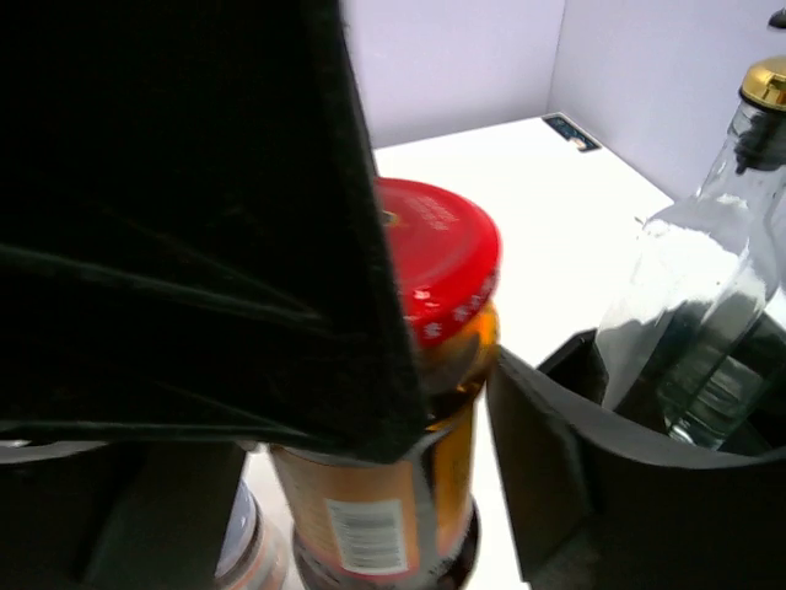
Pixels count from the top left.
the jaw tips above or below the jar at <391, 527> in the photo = above
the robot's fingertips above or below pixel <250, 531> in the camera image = above
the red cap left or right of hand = right
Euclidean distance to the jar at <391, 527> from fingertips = 54mm
